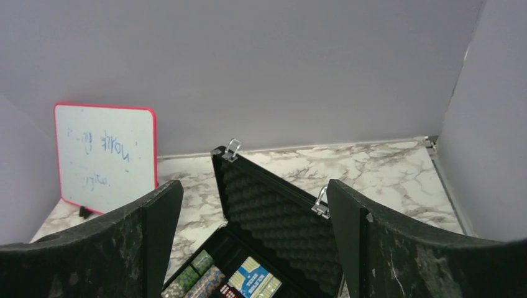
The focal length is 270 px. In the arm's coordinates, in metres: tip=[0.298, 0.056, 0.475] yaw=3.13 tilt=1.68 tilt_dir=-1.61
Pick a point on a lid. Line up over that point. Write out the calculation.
Lid: pixel (279, 212)
Spot straight below the gripper: below the image
Gap right in the image ≈ -0.024 m
Gap up in the image ≈ 0.171 m
Image right, in the arm's axes = (cos(yaw), sin(yaw)) = (cos(3.13), sin(3.13)) = (-1.000, 0.012)
Image up, in the arm's axes = (-sin(yaw), cos(yaw)) = (-0.012, -1.000)
Move = gap right × image right + gap up × image up = -0.024 × (-1.000, 0.012) + 0.171 × (-0.012, -1.000) = (0.022, -0.171) m
Target = tip + move = (0.298, 0.056) + (0.022, -0.171) = (0.320, -0.115) m
Length of the move = √(0.022² + (-0.171)²) = 0.172 m
Already lined up (within 0.02 m)? 0.172 ≥ 0.02, so no
